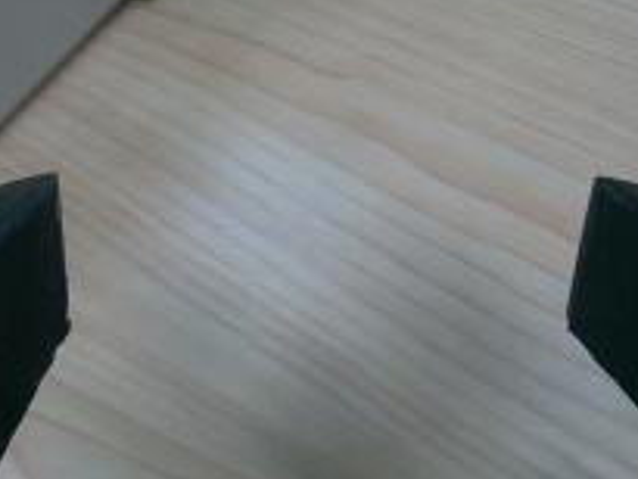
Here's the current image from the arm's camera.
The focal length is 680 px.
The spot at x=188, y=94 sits 197 mm from the camera.
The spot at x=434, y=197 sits 184 mm from the camera.
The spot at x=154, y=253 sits 171 mm from the camera.
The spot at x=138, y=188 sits 180 mm from the camera.
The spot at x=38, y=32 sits 180 mm from the camera.
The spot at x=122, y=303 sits 165 mm from the camera.
